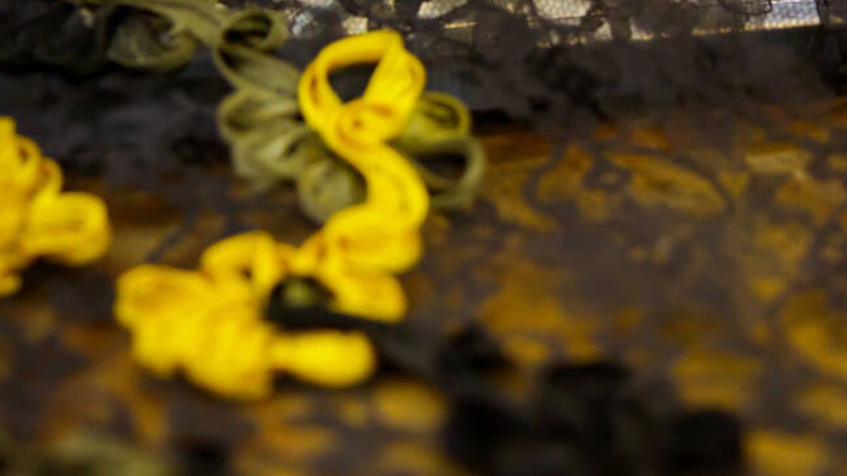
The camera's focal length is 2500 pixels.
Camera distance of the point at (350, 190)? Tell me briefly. It's about 364 millimetres away.
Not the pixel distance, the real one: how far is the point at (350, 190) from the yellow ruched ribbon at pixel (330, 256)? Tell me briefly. They're about 19 millimetres apart.
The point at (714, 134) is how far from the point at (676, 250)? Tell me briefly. Best guess: 35 millimetres.
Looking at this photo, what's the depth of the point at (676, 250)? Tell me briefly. The depth is 352 millimetres.
